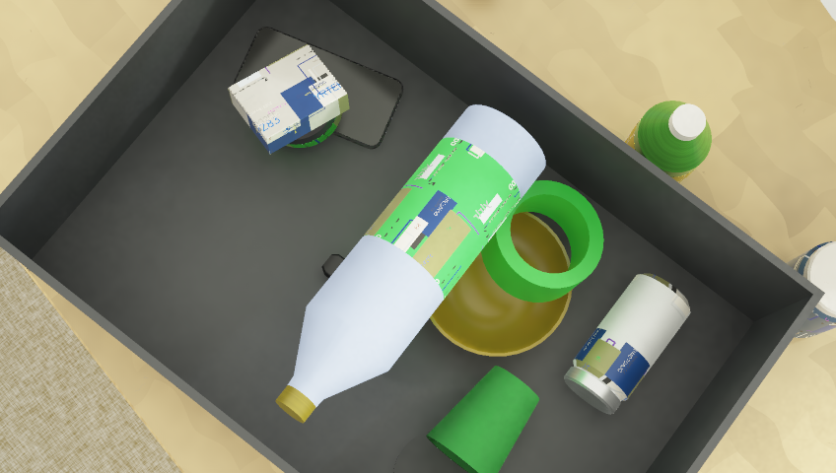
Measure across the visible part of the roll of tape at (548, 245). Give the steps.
Actual size ≈ 11.2 cm
Edges: (511, 294), (585, 198)
Size in the image = √((585 - 511)² + (294 - 198)²) = 121 px
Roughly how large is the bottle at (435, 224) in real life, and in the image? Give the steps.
Actual size ≈ 31.5 cm
Edges: (289, 413), (515, 122)
Size in the image = √((515 - 289)² + (413 - 122)²) = 368 px
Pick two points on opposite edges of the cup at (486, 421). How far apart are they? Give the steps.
Actual size ≈ 6.2 cm
Edges: (462, 398), (512, 445)
Size in the image = √((512 - 462)² + (445 - 398)²) = 69 px
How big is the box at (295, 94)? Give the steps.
Actual size ≈ 9.0 cm
Edges: (246, 122), (331, 74)
Size in the image = √((331 - 246)² + (122 - 74)²) = 98 px
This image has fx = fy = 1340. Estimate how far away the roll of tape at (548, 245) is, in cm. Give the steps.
Depth = focal length · actual size / size in the image = 1340 · 11.2 / 121 = 124.0 cm
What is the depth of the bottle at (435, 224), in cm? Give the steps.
Depth = focal length · actual size / size in the image = 1340 · 31.5 / 368 = 114.7 cm
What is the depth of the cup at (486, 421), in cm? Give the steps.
Depth = focal length · actual size / size in the image = 1340 · 6.2 / 69 = 120.4 cm
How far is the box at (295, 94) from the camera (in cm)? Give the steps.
Depth = focal length · actual size / size in the image = 1340 · 9.0 / 98 = 123.1 cm
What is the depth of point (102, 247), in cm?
128.7
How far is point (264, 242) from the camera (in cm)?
129.7
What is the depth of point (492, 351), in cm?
125.7
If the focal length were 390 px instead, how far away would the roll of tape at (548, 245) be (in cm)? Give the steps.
Depth = focal length · actual size / size in the image = 390 · 11.2 / 121 = 36.1 cm
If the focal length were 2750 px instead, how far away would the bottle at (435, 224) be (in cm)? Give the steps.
Depth = focal length · actual size / size in the image = 2750 · 31.5 / 368 = 235.4 cm
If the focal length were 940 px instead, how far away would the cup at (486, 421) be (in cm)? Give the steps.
Depth = focal length · actual size / size in the image = 940 · 6.2 / 69 = 84.5 cm
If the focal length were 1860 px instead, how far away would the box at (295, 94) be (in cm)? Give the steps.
Depth = focal length · actual size / size in the image = 1860 · 9.0 / 98 = 170.8 cm
